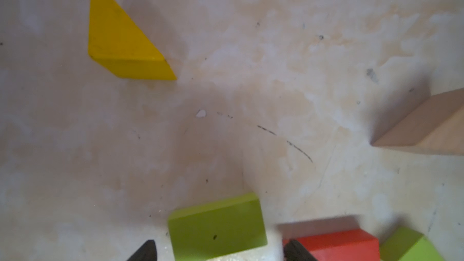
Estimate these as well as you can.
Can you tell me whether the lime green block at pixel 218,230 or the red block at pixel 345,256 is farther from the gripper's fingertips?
the red block
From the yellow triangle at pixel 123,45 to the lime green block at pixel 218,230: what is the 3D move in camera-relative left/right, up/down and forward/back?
5.1 cm right, 9.9 cm down, 1.3 cm forward
